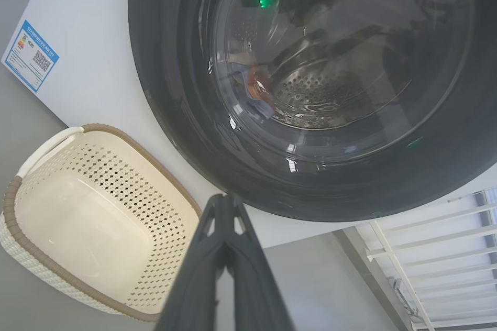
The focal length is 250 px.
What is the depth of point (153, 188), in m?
0.478
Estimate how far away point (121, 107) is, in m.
0.410
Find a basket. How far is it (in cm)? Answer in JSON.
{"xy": [100, 217], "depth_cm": 47.2}
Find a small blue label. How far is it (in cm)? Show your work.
Position in the image: (33, 57)
Endpoints: (14, 40), (48, 73)
Span in the image = sqrt((48 - 14)^2 + (73 - 40)^2) = 47 px
Physical span ≈ 7.0 cm
Depth = focal length * physical span / span in the image = 250 * 7.0 / 47 = 37.2 cm
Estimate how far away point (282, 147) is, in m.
0.402
